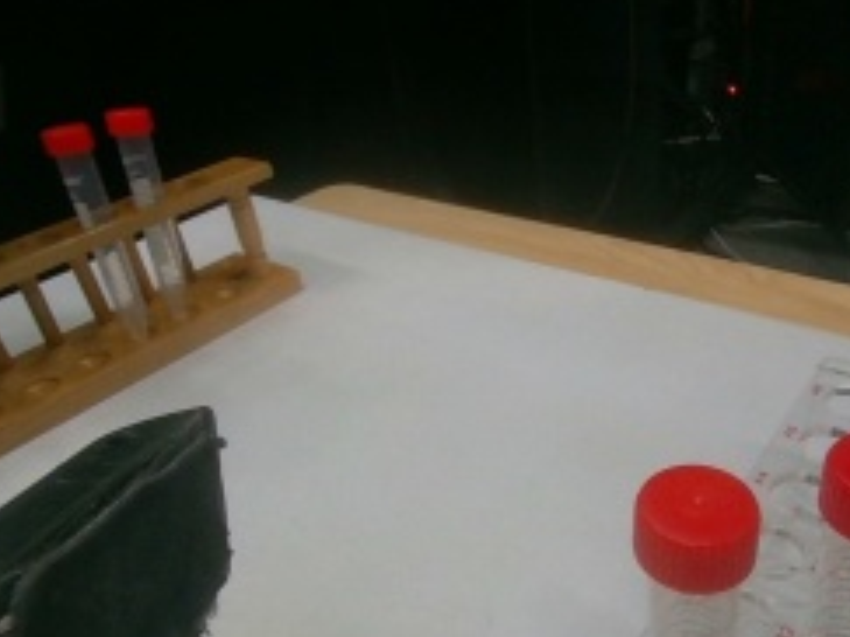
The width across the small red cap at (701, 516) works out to nineteen millimetres.
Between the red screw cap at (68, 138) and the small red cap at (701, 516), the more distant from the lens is the red screw cap.
